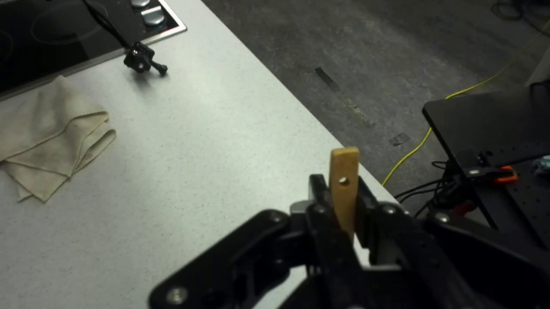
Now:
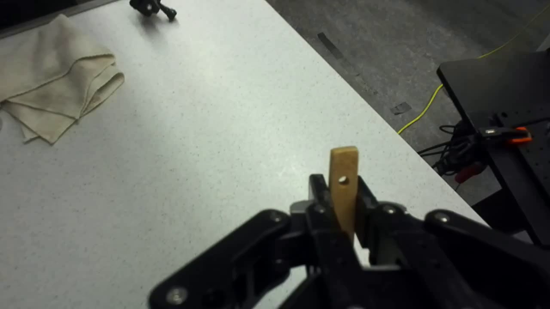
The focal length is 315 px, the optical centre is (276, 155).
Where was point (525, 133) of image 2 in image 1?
[510, 172]
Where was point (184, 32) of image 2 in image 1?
[174, 86]
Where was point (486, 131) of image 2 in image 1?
[470, 172]
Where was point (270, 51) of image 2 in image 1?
[255, 102]
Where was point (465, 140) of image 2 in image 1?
[453, 180]
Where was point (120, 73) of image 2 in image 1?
[112, 129]
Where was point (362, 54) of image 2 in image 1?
[358, 86]
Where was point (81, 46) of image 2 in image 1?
[76, 106]
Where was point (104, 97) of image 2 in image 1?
[96, 154]
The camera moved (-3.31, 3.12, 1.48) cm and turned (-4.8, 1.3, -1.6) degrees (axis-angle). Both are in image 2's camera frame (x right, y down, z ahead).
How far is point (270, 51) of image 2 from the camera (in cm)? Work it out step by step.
In image 1: (255, 102)
Lens distortion: small
With the camera's turn undone = (255, 102) rotated by (4.8, -1.3, 1.6) degrees = (249, 74)
Shift in y = 74 − 51 = 23 px
Pixels from centre = 74 − 155 = -81 px
Depth = (focal length × move down − pixels from centre × move ahead) / shift = (315 × 3.12 − (-81) × 1.48) / 23 = (982.8 − (-119.88)) / 23 = 1102.68 / 23 = 47.9 cm
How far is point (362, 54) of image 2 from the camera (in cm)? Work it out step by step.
In image 1: (358, 86)
Lens distortion: small
With the camera's turn undone = (358, 86) rotated by (4.8, -1.3, 1.6) degrees = (354, 61)
Shift in x = 354 − 362 = -8 px, too small to triangulate
Estimated depth ≈ 173.0 cm
